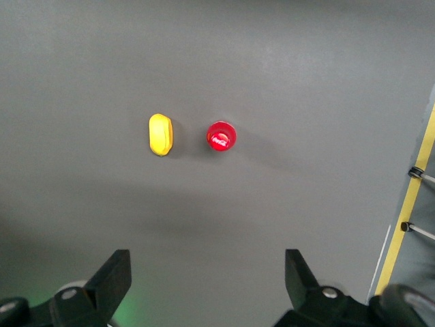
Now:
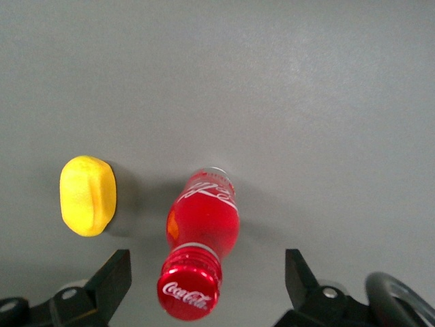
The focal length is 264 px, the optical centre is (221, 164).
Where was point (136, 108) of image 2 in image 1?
[182, 90]
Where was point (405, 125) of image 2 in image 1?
[322, 95]
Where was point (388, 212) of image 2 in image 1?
[316, 142]
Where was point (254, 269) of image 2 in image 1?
[245, 175]
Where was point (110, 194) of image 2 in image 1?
[171, 133]
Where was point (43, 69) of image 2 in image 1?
[135, 70]
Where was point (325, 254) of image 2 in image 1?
[283, 165]
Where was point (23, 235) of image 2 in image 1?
[123, 159]
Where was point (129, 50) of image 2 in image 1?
[178, 59]
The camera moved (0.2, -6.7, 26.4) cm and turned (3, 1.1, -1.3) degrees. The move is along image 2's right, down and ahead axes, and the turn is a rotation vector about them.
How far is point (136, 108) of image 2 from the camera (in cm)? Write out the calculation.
Match in image 1: (182, 90)
Lens distortion: small
Corrected for the turn = (182, 90) rotated by (-3, -1.1, 1.3) degrees = (179, 104)
Shift in x = 179 - 136 = 43 px
Pixels from centre = 179 - 221 = -42 px
Depth = (focal length * move right - pixels from centre * move ahead) / shift = (264 * 0.2 - (-42) * 26.4) / 43 = (52.8 - (-1108.8)) / 43 = 1161.6 / 43 = 27.0 cm
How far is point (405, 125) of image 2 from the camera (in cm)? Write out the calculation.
Match in image 1: (322, 95)
Lens distortion: small
Corrected for the turn = (322, 95) rotated by (-3, -1.1, 1.3) degrees = (316, 112)
Shift in x = 316 - 405 = -89 px
Pixels from centre = 316 - 221 = 95 px
Depth = (focal length * move right - pixels from centre * move ahead) / shift = (264 * 0.2 - 95 * 26.4) / (-89) = (52.8 - 2508) / (-89) = -2455.2 / (-89) = 27.6 cm
